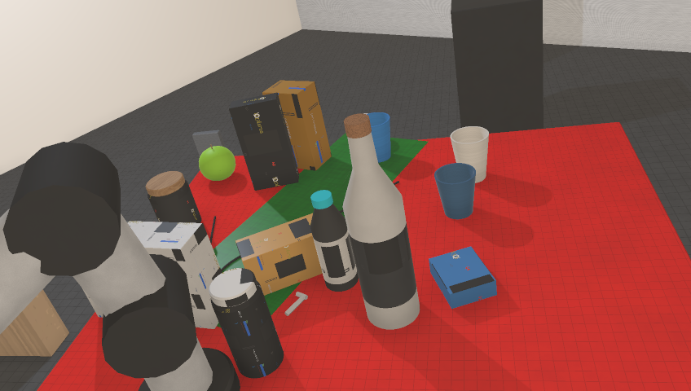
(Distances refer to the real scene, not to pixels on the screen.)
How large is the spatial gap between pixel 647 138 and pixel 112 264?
271.9 cm

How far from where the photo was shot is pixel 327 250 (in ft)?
2.719

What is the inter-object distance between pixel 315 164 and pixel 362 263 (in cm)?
50.0

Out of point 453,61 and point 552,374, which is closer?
point 552,374

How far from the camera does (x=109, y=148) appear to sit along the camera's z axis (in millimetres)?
3853

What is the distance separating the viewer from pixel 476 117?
9.303 feet

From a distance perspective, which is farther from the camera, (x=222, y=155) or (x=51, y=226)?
(x=222, y=155)

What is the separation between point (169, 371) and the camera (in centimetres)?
64.1

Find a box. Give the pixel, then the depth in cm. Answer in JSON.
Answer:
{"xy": [462, 277], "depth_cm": 80.3}

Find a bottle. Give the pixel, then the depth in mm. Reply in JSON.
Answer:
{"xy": [332, 243], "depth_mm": 822}

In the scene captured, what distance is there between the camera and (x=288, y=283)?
0.899 metres

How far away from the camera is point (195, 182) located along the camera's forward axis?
126.8 cm

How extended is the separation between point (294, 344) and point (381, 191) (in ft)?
0.867

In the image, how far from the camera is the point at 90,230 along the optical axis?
0.536 metres

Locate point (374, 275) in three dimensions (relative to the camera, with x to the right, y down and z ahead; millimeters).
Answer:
(37, 104, 736)

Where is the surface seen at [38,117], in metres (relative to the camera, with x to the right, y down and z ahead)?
(-2.108, -0.535, 3.922)

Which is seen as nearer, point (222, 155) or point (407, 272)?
point (407, 272)

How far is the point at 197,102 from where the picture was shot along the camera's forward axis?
431.2 centimetres

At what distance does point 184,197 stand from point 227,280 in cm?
39.6
